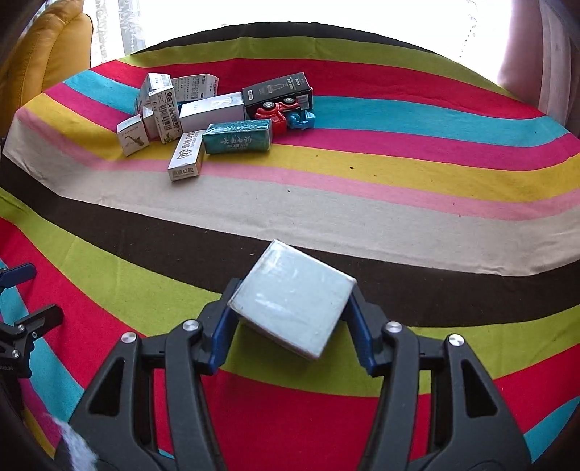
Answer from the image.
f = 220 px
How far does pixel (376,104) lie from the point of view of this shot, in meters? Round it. around 0.25 m
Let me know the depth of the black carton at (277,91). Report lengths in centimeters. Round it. around 22 cm
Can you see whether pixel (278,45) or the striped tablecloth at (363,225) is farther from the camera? pixel (278,45)
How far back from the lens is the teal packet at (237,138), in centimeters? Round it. around 21 cm
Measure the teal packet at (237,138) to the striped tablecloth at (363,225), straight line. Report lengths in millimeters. around 148 mm
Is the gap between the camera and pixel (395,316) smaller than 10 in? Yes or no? yes
